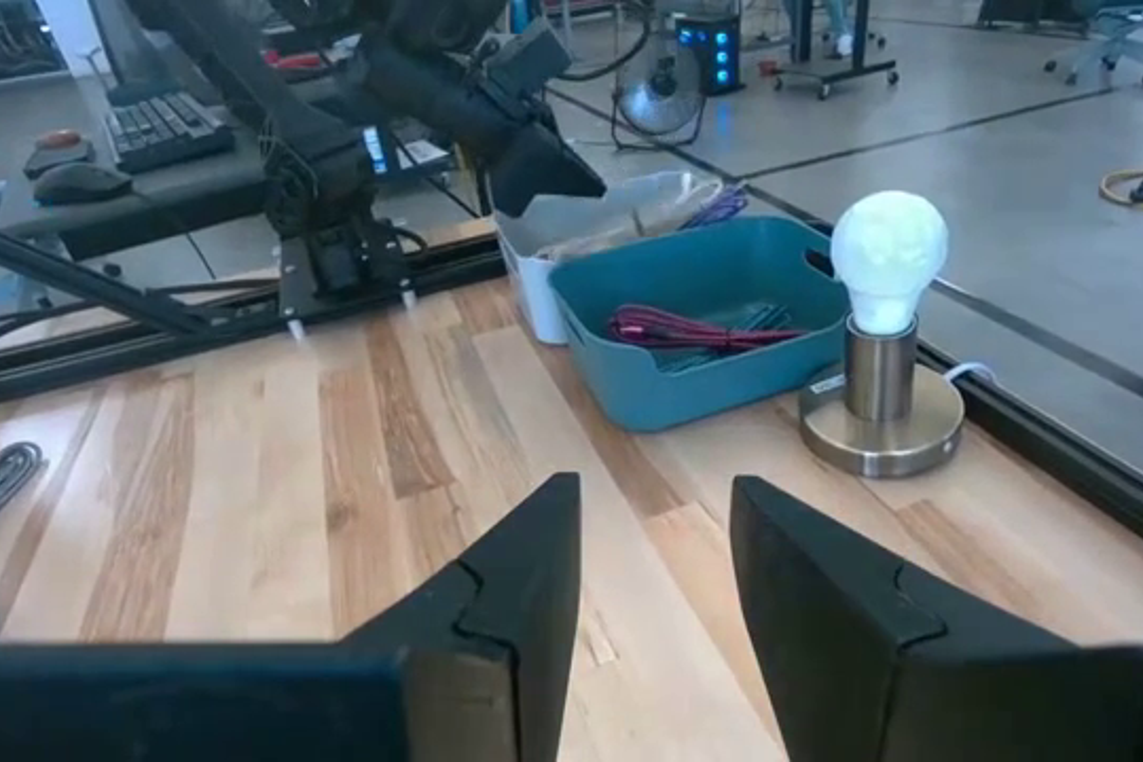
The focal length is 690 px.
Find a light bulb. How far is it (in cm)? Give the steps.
Pixel: (890, 242)
Endpoints: (890, 191), (890, 335)
Size in pixels = 335 - 191 = 144 px
Physical size ≈ 7.8 cm
Depth = focal length · physical size / size in pixels = 690 · 7.8 / 144 = 37.4 cm
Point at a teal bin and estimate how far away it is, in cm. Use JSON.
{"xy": [714, 271], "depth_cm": 55.6}
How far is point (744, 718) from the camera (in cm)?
29.6
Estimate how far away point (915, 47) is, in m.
5.032
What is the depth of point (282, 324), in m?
0.643
